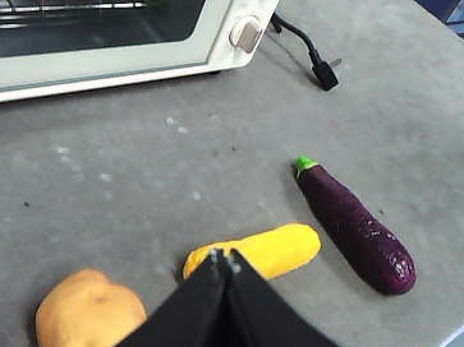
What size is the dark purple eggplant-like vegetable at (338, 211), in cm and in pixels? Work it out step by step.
True size ≈ 16.2 cm
Edge pixels: (295, 162), (407, 290)
Size in the image = √((407 − 295)² + (290 − 162)²) = 170 px
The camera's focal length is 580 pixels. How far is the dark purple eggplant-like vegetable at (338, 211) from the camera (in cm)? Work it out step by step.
Depth = focal length × true size ÷ size in the image = 580 × 16.2 ÷ 170 = 55.3 cm
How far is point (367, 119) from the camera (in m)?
0.724
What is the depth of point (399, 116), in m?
0.756
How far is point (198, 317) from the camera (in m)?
0.096
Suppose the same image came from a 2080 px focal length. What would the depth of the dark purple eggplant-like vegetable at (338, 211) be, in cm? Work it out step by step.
Depth = focal length × true size ÷ size in the image = 2080 × 16.2 ÷ 170 = 198.2 cm
